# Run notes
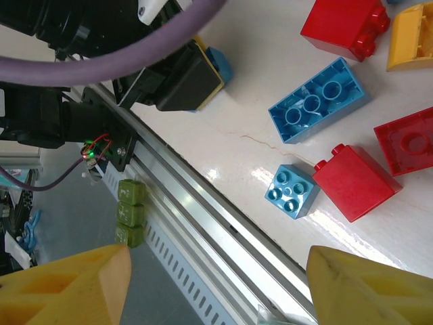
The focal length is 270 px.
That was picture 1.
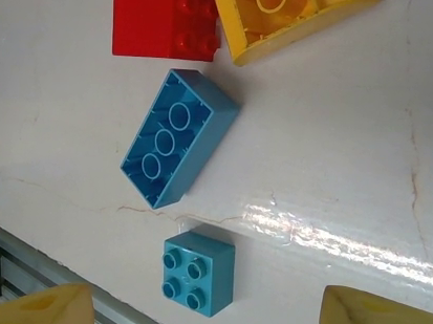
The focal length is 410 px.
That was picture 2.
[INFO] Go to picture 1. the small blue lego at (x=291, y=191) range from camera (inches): 8
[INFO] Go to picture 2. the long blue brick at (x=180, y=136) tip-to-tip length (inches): 3
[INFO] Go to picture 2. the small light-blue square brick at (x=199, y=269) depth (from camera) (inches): 8
